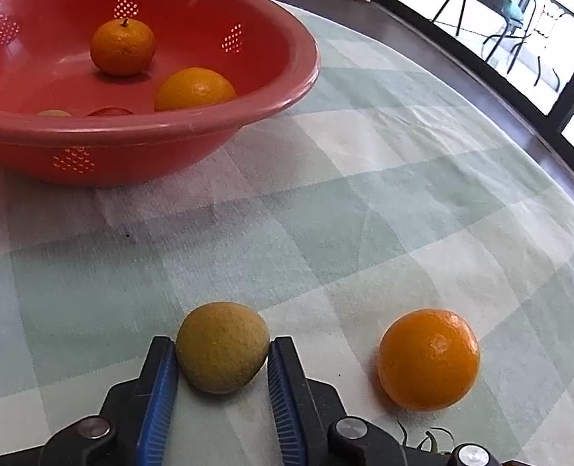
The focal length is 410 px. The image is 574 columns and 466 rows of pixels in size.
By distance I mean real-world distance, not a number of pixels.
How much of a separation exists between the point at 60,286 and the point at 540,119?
226.2 centimetres

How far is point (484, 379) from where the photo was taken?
0.157 meters

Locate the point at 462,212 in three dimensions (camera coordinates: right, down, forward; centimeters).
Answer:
(10.4, -1.2, 22.5)

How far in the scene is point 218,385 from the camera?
0.361 ft

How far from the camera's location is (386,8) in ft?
7.776

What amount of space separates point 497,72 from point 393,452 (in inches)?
93.73

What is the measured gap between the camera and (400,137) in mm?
259

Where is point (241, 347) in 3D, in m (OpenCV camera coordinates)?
(-0.012, 0.032, 0.110)

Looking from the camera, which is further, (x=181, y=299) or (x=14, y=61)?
(x=14, y=61)

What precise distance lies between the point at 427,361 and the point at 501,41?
2860 millimetres

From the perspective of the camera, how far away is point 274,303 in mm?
148

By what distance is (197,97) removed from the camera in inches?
6.55

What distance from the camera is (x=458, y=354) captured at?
12.5 centimetres

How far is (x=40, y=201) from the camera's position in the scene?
0.144 metres

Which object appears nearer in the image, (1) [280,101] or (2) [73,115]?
(1) [280,101]

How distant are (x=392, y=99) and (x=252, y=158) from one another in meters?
0.153

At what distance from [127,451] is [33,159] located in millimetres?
105

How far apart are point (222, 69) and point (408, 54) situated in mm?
1938

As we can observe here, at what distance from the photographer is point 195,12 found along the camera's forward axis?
0.223 metres

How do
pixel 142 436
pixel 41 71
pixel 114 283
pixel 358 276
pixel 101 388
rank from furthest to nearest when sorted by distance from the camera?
pixel 41 71 → pixel 358 276 → pixel 114 283 → pixel 101 388 → pixel 142 436

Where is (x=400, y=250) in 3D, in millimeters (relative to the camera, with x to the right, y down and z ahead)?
(54, 8, 188)

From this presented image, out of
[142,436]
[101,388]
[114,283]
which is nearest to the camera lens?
[142,436]

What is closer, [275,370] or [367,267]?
[275,370]
